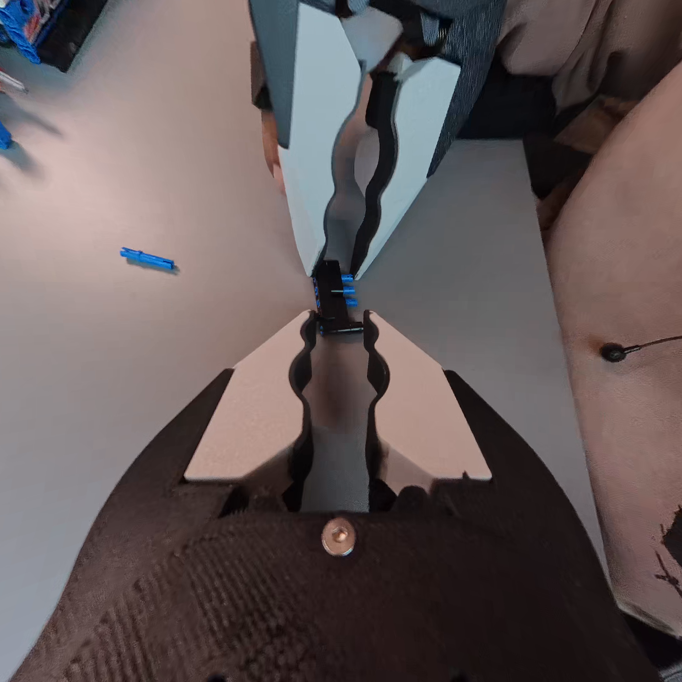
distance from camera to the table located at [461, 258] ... 20.8 centimetres.
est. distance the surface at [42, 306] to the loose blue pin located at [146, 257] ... 5.0 centimetres.
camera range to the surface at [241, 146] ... 18.8 centimetres.
